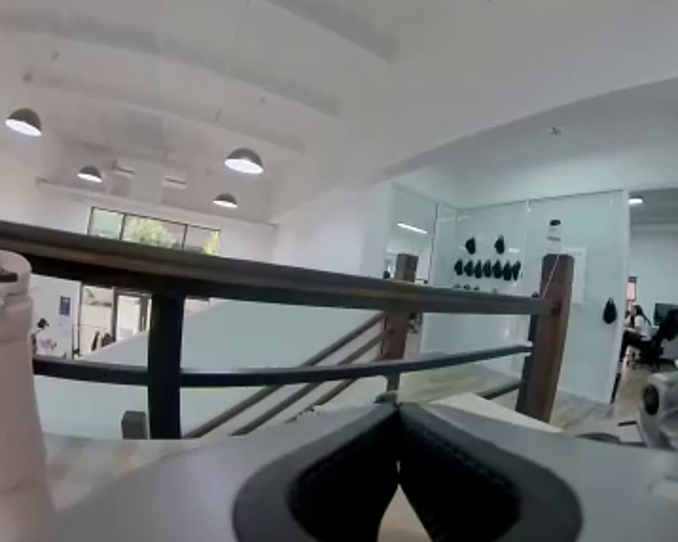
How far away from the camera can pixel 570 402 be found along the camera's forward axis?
2.293m

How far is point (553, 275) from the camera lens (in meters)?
1.305

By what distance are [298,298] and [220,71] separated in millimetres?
4460

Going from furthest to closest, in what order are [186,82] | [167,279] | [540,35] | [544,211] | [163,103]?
[163,103] → [186,82] → [544,211] → [540,35] → [167,279]

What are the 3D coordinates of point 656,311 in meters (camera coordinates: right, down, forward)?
(6.786, 0.954, 3.862)

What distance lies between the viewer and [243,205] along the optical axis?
665.2 cm

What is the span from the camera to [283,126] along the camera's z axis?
5041 mm

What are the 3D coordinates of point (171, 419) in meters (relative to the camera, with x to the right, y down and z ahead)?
(-0.338, 0.287, 0.509)

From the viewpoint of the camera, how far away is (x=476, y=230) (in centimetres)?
419.0

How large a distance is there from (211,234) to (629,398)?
8.156 metres

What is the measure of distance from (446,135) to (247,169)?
2894mm

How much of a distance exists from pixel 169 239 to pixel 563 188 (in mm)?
7527

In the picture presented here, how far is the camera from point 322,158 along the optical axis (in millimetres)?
4678

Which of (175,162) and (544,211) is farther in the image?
(175,162)

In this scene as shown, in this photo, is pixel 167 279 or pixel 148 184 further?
pixel 148 184

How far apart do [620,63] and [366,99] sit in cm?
319.2

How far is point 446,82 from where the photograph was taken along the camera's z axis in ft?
7.323

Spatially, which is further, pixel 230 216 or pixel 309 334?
pixel 230 216

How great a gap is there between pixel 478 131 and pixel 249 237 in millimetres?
5832

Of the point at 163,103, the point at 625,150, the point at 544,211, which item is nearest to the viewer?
the point at 625,150

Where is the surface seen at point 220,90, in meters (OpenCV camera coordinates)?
(-1.972, -2.816, 4.073)

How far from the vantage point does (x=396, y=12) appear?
7.864ft

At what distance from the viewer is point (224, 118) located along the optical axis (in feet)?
16.112
